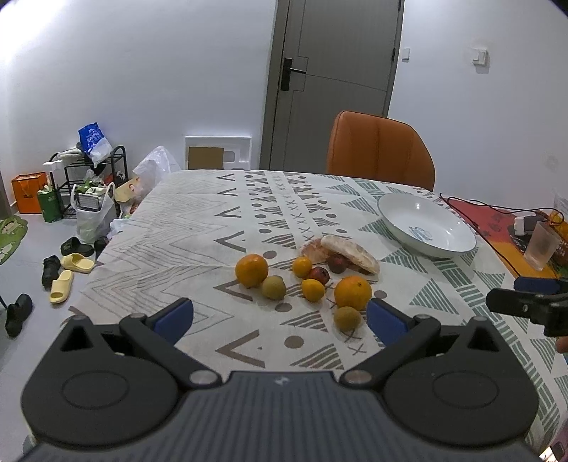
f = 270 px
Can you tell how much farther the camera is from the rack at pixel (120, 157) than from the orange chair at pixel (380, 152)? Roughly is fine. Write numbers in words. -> sixty-three centimetres
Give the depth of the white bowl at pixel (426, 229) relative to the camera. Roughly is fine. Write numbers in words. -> forty-six centimetres
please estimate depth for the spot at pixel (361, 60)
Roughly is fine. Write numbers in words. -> one hundred forty-six centimetres
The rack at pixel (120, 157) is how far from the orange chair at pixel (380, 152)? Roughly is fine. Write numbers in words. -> one hundred sixty-three centimetres
